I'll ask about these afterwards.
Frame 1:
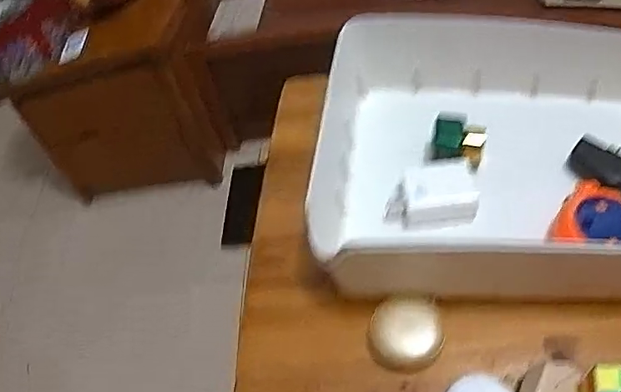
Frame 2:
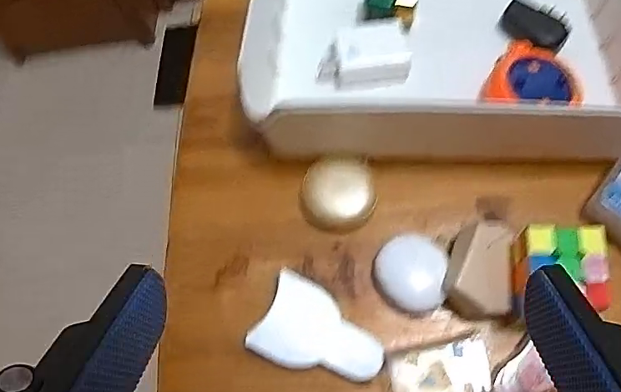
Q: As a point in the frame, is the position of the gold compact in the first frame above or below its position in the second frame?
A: Below
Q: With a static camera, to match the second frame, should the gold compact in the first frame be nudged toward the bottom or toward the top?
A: Toward the top
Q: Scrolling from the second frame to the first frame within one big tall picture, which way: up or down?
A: Up
